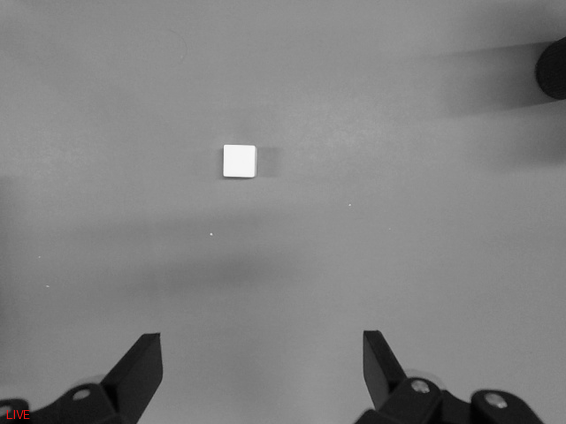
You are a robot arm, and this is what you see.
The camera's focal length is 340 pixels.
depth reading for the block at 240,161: 545 mm
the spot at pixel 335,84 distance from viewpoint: 564 mm
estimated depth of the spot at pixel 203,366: 631 mm
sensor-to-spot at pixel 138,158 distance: 582 mm
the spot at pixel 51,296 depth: 614 mm
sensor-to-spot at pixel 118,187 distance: 588 mm
